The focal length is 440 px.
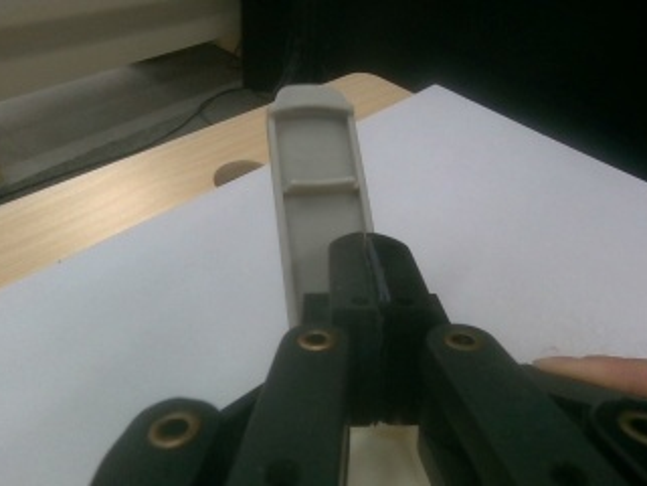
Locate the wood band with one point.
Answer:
(45, 231)

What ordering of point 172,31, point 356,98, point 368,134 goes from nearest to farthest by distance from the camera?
point 368,134
point 356,98
point 172,31

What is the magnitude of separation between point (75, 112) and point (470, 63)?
4.693ft

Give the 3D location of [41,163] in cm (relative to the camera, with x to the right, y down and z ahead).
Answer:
(-88.6, -25.1, 136.5)

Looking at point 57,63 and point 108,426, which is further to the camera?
point 57,63

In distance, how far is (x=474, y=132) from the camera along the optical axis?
0.411 meters

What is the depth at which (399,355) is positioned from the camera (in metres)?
0.082

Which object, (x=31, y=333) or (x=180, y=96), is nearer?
(x=31, y=333)

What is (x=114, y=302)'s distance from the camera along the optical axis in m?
0.245

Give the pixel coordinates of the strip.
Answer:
(318, 193)

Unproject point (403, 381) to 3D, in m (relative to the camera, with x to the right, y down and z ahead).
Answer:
(0.015, 0.026, 0.082)

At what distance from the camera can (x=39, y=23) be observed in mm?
1154

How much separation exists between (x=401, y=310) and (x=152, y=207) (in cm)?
29.3

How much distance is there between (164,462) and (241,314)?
19.7 centimetres

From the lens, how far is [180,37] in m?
1.481

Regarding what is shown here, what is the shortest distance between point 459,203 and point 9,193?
4.518 ft

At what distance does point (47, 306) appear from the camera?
0.239 metres

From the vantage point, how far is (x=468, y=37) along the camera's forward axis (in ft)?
2.338

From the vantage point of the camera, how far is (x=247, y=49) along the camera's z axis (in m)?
1.534
